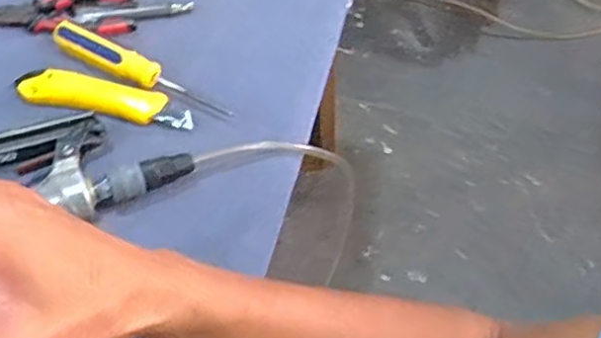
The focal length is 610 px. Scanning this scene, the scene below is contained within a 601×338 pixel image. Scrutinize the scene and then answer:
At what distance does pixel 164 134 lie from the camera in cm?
54.1

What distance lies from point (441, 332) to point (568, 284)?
1086 millimetres

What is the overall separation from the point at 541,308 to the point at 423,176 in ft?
1.236

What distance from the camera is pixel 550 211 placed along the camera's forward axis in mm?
1459

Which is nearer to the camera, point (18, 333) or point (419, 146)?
point (18, 333)

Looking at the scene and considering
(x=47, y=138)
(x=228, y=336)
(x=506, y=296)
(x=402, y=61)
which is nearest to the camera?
(x=228, y=336)

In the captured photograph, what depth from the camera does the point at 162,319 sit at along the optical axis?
262mm

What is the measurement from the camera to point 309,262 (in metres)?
1.320

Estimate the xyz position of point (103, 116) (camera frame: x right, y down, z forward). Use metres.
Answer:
(-0.176, -0.047, 0.533)

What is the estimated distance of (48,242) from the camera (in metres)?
0.240

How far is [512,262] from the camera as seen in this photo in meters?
1.327

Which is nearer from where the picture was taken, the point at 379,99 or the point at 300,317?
the point at 300,317

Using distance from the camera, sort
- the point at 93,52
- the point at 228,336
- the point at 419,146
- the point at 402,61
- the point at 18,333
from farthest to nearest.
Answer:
the point at 402,61
the point at 419,146
the point at 93,52
the point at 228,336
the point at 18,333

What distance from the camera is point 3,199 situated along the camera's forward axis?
237 mm

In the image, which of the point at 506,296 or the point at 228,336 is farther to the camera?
the point at 506,296

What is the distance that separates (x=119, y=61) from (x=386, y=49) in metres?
1.294

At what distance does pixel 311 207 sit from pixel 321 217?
33mm

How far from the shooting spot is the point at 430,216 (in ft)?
4.585

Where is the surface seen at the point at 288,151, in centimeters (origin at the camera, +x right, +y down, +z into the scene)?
(-1.1, -1.6, 54.8)

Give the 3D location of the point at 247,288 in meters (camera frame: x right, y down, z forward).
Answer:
(-0.026, 0.059, 0.302)

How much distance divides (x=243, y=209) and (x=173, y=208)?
0.061m

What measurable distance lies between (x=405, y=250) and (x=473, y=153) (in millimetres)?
353

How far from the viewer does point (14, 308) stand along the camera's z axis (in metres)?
0.226
